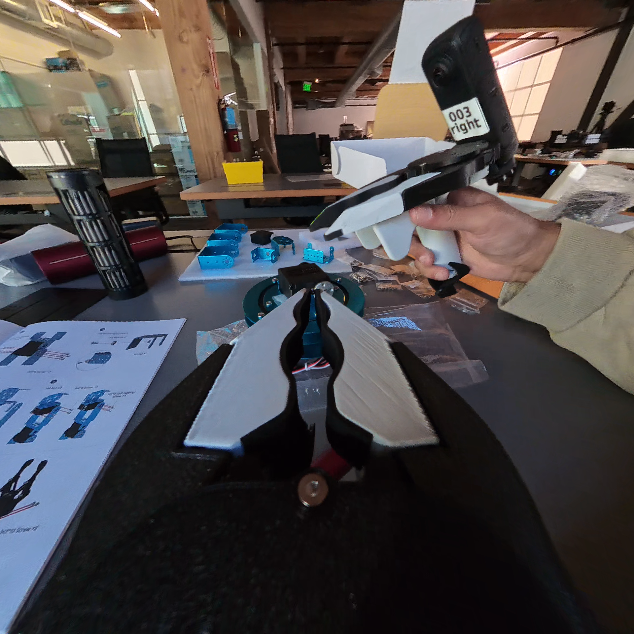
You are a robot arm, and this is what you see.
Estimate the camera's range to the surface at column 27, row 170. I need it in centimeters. 367.5 centimeters
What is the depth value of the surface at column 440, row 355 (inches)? 11.7 inches
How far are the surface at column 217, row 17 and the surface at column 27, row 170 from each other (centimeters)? 325.6 centimeters
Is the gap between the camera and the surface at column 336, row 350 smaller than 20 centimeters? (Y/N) Y
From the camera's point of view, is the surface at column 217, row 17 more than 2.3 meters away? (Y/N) Y
